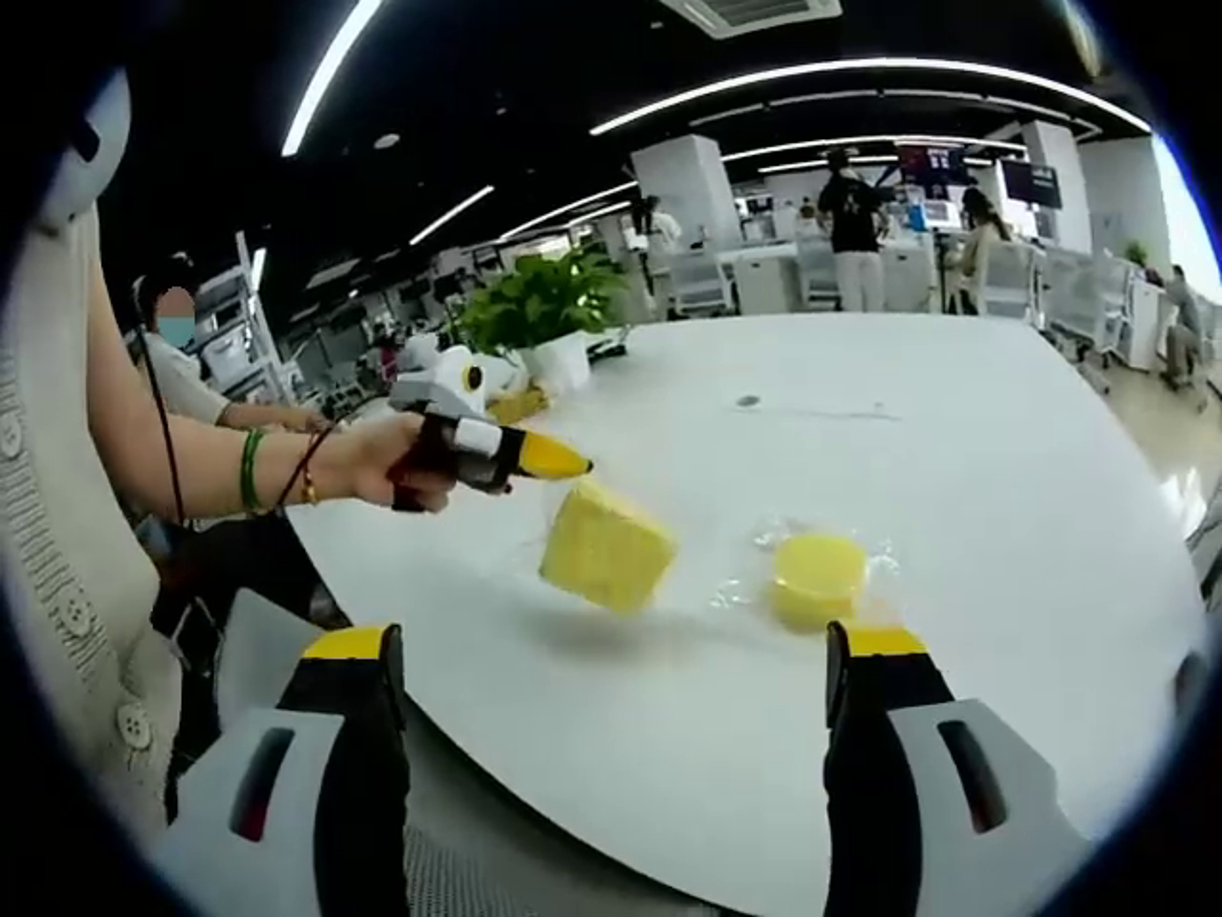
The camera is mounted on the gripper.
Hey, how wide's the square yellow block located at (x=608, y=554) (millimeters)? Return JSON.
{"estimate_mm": 82}
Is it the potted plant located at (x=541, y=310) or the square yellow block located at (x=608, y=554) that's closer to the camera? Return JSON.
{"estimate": "square yellow block"}
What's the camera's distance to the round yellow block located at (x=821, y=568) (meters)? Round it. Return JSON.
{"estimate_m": 0.26}
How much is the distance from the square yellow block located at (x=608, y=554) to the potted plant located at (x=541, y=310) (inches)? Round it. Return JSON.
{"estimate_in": 24}
